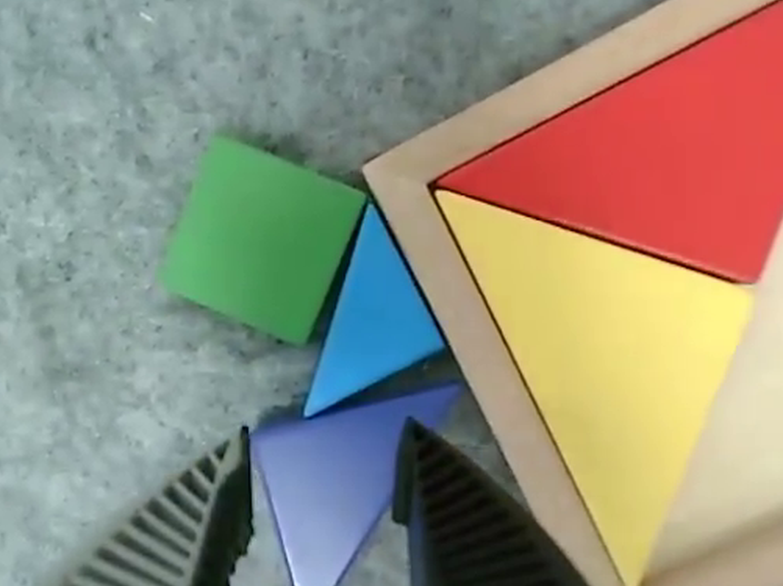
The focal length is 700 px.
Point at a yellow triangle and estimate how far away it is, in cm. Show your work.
Position in the image: (622, 338)
Edges: (532, 393), (743, 290)
Span in pixels = sqrt((743 - 532)^2 + (393 - 290)^2) = 235 px
Physical span ≈ 4.8 cm
Depth = focal length * physical span / span in pixels = 700 * 4.8 / 235 = 14.3 cm
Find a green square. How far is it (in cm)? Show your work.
Position in the image: (264, 228)
Edges: (184, 209), (336, 271)
Span in pixels = sqrt((336 - 184)^2 + (271 - 209)^2) = 164 px
Physical span ≈ 3.5 cm
Depth = focal length * physical span / span in pixels = 700 * 3.5 / 164 = 14.9 cm
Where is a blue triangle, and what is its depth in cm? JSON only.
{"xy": [383, 330], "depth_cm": 15.3}
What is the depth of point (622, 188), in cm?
14.7
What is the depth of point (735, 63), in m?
0.144
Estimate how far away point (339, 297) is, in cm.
15.3
